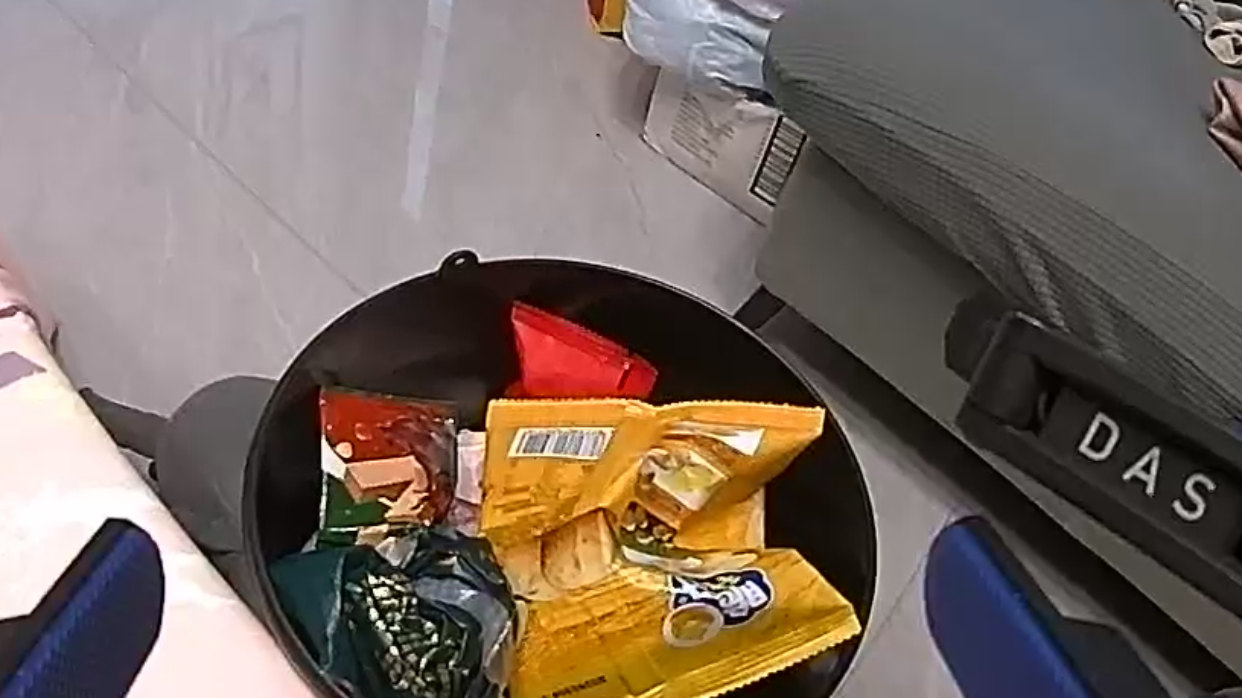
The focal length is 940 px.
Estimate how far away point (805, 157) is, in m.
0.79
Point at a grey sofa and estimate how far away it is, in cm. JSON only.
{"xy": [1063, 108], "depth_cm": 63.4}
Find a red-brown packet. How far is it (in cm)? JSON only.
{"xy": [379, 466], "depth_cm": 34.2}
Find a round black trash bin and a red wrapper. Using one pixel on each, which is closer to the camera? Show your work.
Round black trash bin: at (843, 487), depth ≈ 34.0 cm
Red wrapper: at (568, 352), depth ≈ 38.6 cm
Depths: 34.0 < 38.6
Answer: round black trash bin
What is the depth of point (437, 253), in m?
0.98
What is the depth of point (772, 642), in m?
0.28
